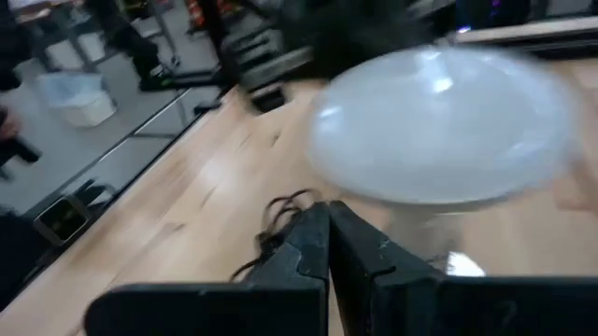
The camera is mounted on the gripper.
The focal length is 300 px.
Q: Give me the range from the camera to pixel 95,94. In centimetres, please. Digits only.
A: 250.5
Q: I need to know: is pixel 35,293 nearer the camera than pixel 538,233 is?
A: no
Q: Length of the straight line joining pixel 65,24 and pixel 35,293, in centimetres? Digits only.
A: 309.2
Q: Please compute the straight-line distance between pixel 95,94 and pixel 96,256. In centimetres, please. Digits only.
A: 271.9
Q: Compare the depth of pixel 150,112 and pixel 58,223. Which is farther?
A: pixel 150,112
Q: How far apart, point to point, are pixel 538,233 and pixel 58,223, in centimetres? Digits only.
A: 46.7
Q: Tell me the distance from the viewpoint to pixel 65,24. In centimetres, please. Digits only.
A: 252.5
